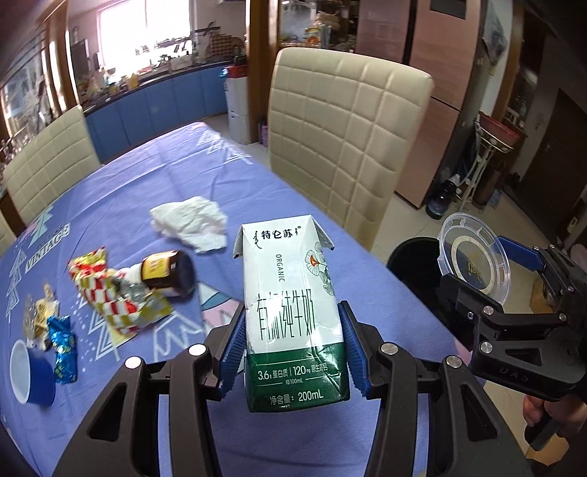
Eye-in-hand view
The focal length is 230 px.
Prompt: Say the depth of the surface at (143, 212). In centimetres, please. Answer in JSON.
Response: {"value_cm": 29}

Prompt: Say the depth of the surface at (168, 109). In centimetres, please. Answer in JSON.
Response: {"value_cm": 215}

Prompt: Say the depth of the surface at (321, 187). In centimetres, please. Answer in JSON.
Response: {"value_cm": 54}

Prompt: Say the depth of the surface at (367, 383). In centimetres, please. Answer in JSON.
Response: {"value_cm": 6}

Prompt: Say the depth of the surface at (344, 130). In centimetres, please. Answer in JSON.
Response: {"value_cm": 40}

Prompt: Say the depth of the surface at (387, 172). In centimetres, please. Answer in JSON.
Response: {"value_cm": 36}

